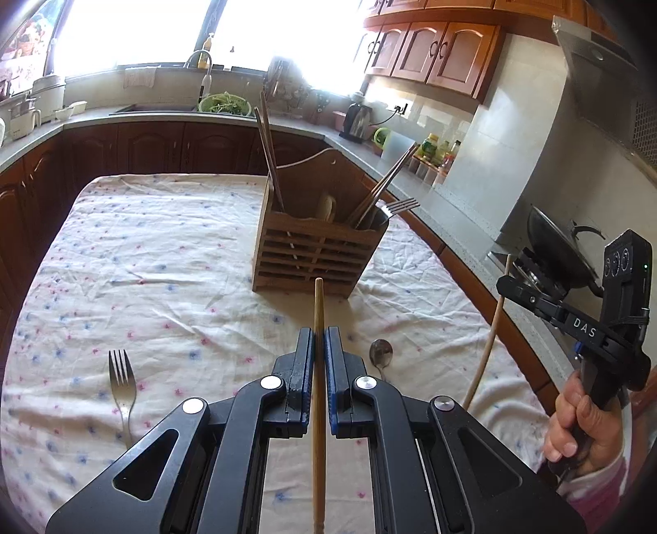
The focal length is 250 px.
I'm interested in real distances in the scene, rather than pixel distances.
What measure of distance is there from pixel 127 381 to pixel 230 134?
117.1 centimetres

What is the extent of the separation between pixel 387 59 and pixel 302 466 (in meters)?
1.723

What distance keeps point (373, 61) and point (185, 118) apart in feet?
3.853

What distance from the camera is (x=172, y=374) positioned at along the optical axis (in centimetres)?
20.2

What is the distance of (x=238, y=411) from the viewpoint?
6.1cm

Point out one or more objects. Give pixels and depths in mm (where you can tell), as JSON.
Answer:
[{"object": "wooden utensil holder", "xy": [316, 255], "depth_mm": 305}, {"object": "wooden chopstick", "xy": [319, 328]}, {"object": "floral cloth", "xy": [164, 255], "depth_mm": 315}, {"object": "fork", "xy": [121, 382], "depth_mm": 171}]

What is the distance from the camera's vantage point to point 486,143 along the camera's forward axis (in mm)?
718

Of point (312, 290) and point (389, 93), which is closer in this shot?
point (312, 290)

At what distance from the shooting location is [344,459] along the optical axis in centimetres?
19.0

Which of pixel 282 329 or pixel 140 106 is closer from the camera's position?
pixel 282 329

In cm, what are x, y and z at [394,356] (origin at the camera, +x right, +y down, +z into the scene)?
(10.3, 11.4, 30.9)

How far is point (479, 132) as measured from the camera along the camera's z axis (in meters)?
0.737

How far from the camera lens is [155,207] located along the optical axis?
15.37 inches

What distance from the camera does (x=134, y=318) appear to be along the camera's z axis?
0.227 meters

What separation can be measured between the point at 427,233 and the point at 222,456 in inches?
28.77

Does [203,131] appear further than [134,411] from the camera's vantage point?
Yes

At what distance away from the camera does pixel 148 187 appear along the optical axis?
42.4 cm

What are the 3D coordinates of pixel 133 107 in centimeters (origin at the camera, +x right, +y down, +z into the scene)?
(-107.6, -95.3, 96.4)
